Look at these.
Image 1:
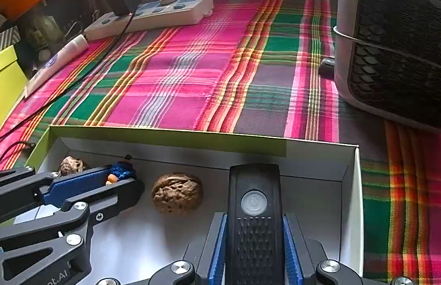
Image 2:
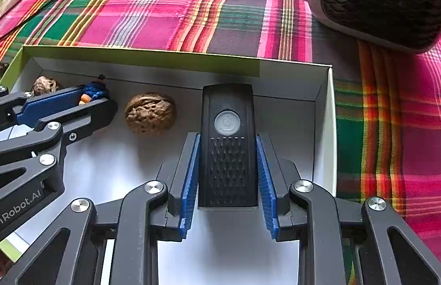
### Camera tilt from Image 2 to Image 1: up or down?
up

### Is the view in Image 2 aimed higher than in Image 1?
no

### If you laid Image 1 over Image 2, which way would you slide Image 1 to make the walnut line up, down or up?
up

